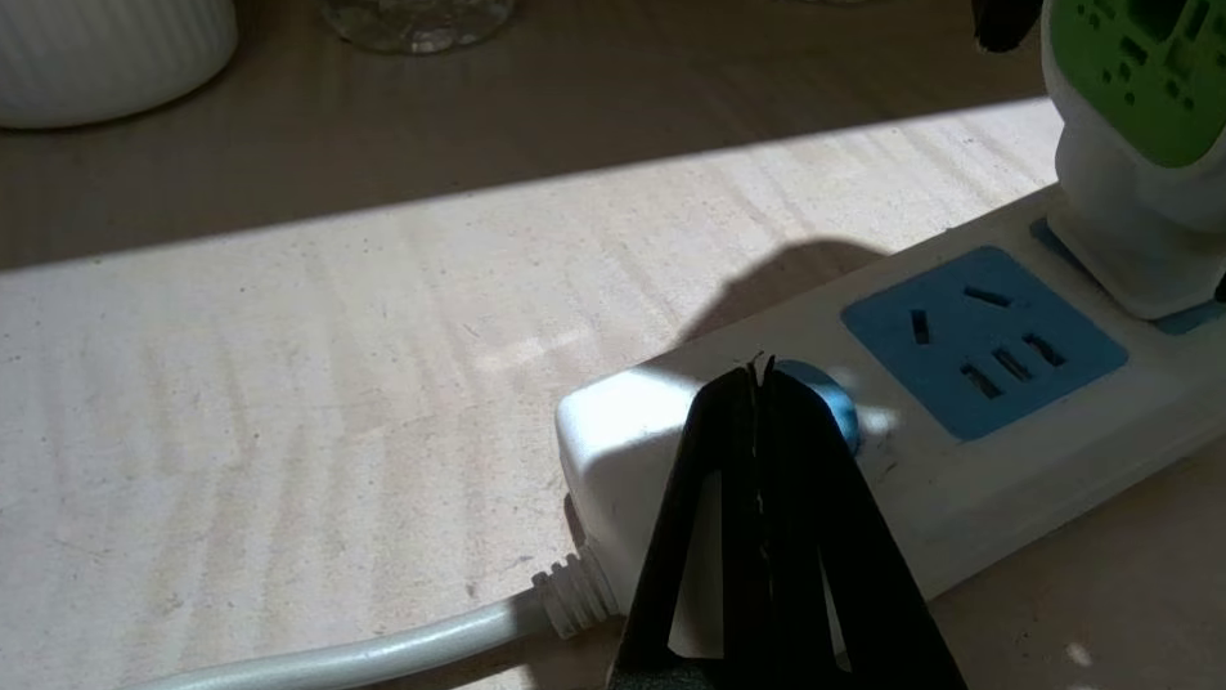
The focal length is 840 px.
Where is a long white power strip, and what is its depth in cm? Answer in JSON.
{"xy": [982, 492], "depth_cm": 11.6}
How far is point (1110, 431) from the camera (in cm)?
12.2
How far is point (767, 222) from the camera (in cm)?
20.2
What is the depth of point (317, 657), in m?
0.12
